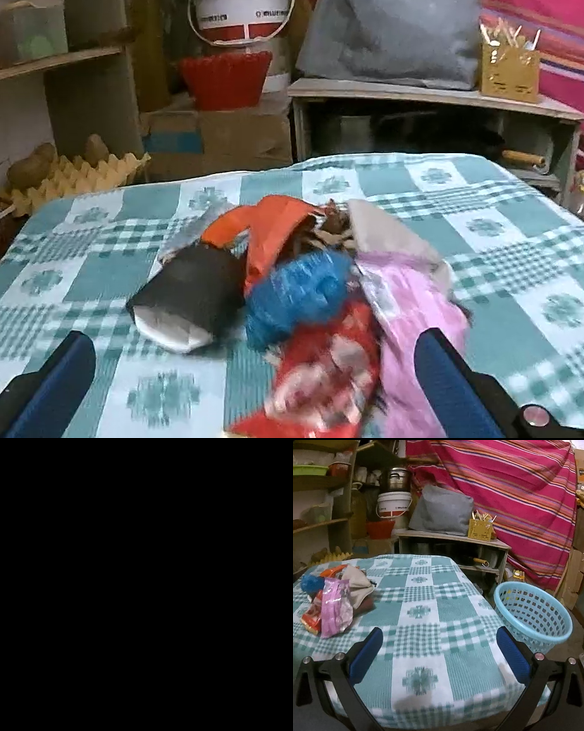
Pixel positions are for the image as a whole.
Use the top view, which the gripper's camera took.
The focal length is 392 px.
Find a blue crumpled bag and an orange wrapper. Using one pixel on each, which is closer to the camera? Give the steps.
Blue crumpled bag: at (303, 290), depth ≈ 16.4 cm
Orange wrapper: at (271, 227), depth ≈ 31.0 cm
Comparison: 16.4 < 31.0
Answer: blue crumpled bag
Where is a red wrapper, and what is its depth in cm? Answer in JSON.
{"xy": [315, 391], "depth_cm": 18.6}
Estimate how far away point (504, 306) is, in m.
0.265
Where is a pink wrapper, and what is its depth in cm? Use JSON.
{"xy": [402, 371], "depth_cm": 17.4}
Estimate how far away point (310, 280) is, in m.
0.165
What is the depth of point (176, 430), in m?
0.207
